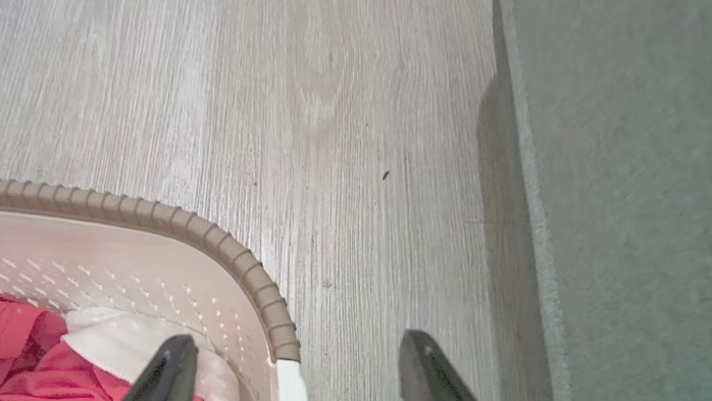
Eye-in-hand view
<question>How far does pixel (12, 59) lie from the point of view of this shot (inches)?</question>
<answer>~16.6 inches</answer>
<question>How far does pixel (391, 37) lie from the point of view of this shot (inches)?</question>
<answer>~17.5 inches</answer>
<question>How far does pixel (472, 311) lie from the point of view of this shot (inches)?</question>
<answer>~13.2 inches</answer>
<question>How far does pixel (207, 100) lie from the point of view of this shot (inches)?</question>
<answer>~16.0 inches</answer>
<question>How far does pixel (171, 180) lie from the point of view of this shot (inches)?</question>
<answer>~14.5 inches</answer>
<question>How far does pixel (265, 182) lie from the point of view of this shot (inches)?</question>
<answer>~14.7 inches</answer>
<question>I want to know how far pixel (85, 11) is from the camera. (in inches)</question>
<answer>~17.7 inches</answer>
